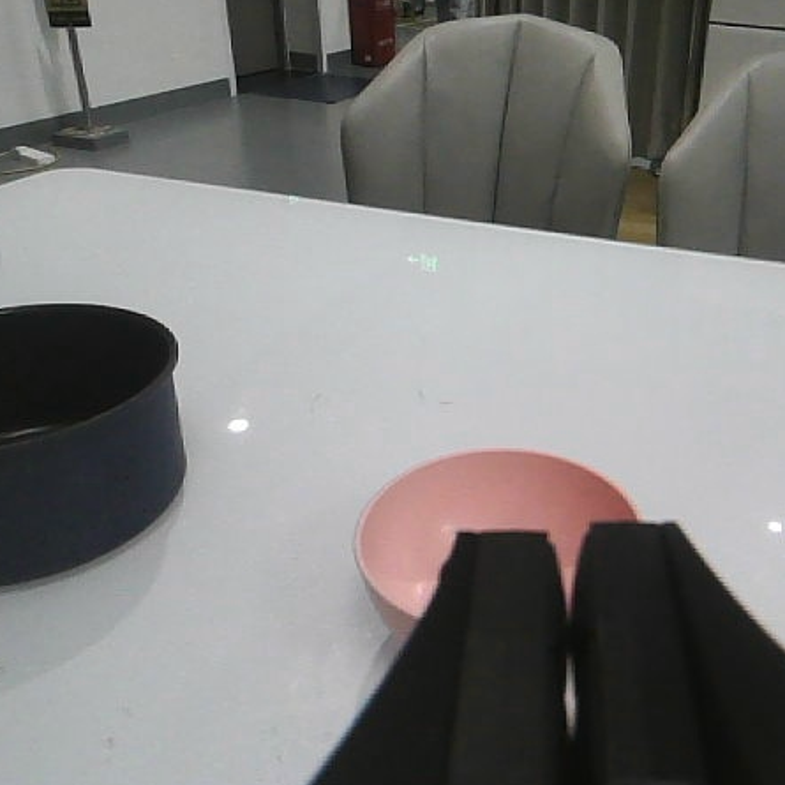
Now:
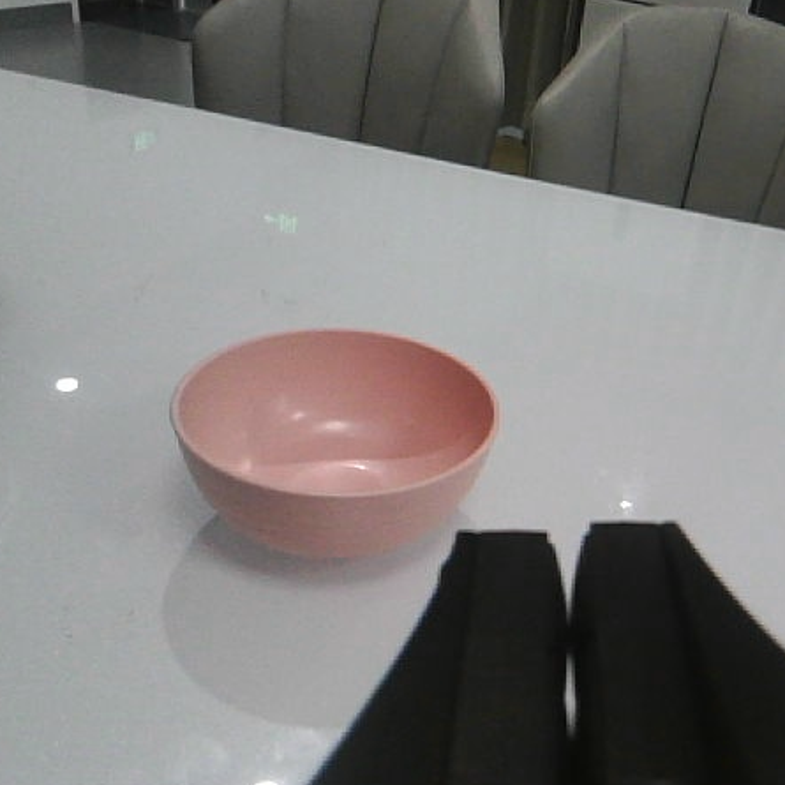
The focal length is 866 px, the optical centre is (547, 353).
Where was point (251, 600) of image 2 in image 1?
hidden
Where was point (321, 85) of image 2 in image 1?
[458, 157]
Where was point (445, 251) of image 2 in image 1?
[582, 336]
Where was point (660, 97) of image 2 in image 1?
out of view
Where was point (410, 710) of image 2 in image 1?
on the gripper
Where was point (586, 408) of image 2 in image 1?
[728, 503]
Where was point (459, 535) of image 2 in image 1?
on the gripper
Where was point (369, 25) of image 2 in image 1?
[499, 97]
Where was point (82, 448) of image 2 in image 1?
[275, 566]
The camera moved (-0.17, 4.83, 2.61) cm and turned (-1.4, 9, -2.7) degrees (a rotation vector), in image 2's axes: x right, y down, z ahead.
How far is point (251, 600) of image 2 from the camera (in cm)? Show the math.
Match in image 1: hidden, so can't triangulate
Depth by eye ≈ 34.2 cm
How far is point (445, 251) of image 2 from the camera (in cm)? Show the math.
Match in image 1: (582, 336)
Lens distortion: small
Corrected for the turn = (582, 336) rotated by (1.4, -9, 2.7) degrees = (447, 313)
Disparity in y = 313 − 251 = 62 px
Pixels from centre = 313 − 353 = -40 px
Depth = (focal length × move down − pixels from centre × move ahead) / disparity = (866 × 4.83 − (-40) × 2.61) / 62 = (4182.78 − (-104.4)) / 62 = 4287.18 / 62 = 69.1 cm
